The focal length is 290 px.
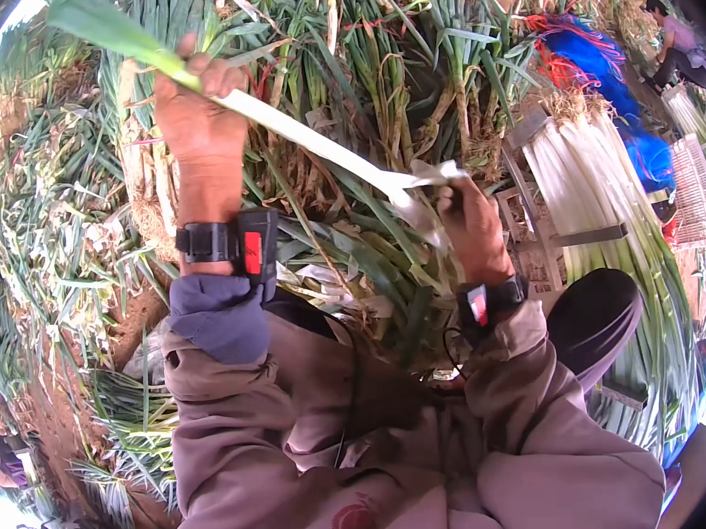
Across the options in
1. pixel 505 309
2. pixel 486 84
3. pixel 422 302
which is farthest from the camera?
pixel 486 84

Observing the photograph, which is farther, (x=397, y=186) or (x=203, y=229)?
(x=397, y=186)

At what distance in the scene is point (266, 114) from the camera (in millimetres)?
243

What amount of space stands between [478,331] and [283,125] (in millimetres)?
324

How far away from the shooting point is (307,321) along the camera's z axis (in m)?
0.39

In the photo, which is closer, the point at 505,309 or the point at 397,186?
the point at 505,309

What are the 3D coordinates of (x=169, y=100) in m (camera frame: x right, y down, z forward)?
(-0.165, -0.150, 0.188)

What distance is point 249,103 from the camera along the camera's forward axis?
0.757 ft

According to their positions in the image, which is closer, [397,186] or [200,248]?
[200,248]

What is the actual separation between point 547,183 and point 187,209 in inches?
27.94

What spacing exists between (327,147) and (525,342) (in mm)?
322

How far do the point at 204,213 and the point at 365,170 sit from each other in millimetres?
188

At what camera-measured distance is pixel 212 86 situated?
7.64 inches

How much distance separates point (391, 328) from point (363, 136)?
0.53 metres

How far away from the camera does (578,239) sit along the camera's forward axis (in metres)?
0.50

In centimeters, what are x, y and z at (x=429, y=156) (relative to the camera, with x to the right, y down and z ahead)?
(23.1, -31.6, 78.0)

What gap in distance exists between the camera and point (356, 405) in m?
0.36

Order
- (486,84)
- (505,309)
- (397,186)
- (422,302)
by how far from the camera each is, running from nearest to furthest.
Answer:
1. (505,309)
2. (397,186)
3. (422,302)
4. (486,84)

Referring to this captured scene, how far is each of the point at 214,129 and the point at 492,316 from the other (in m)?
0.36

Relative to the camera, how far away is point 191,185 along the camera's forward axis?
0.22 meters

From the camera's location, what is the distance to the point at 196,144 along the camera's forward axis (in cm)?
20.8

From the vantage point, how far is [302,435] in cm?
33.4

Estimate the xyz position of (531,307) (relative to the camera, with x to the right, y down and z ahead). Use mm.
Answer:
(225, 54, 307)
